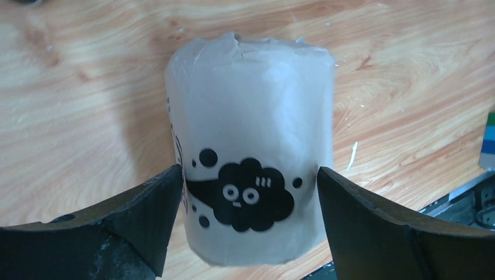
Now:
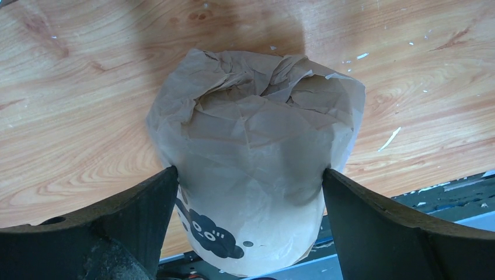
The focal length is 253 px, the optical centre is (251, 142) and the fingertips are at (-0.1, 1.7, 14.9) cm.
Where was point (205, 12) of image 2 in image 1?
[180, 35]
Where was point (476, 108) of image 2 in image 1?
[407, 121]
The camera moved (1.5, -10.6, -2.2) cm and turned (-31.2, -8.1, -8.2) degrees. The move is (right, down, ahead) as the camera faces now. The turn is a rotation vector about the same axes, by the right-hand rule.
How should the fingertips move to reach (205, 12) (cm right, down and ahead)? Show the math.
Match in image 1: (180, 35)
Lens distortion: small
With the camera's turn undone = (180, 35) rotated by (31.2, 8.1, 8.2) degrees = (227, -212)
Disparity in y = -212 - 12 = -224 px
Pixels from centre = -212 - 142 = -354 px
Depth = (focal length * move down - pixels from centre * move ahead) / disparity = (253 * (-10.6) - (-354) * (-2.2)) / (-224) = (-2681.8 - 778.8) / (-224) = -3460.6 / (-224) = 15.4 cm
Right of the camera = (x - centre x) * depth / focal length = (205 - 251) * 15.4 / 253 = -2.8 cm
Down from the camera = (y - centre y) * depth / focal length = (12 - 142) * 15.4 / 253 = -7.9 cm
Offset = (right, down, depth) - fingertips = (-2.8, -7.9, 15.4) - (-0.1, 1.7, 14.9) = (-2.7, -9.6, 0.5) cm
Between the fingers? no
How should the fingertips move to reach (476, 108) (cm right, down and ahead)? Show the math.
Match in image 1: (407, 121)
Lens distortion: small
With the camera's turn undone = (407, 121) rotated by (31.2, 8.1, 8.2) degrees = (518, -17)
Disparity in y = -17 - 108 = -125 px
Pixels from centre = -17 - 142 = -159 px
Depth = (focal length * move down - pixels from centre * move ahead) / disparity = (253 * (-10.6) - (-159) * (-2.2)) / (-125) = (-2681.8 - 349.8) / (-125) = -3031.6 / (-125) = 24.3 cm
Right of the camera ~ 21.9 cm
Down from the camera ~ -3.3 cm
Offset = (right, down, depth) - fingertips = (21.9, -3.3, 24.3) - (-0.1, 1.7, 14.9) = (22.0, -5.0, 9.4) cm
Between the fingers? no
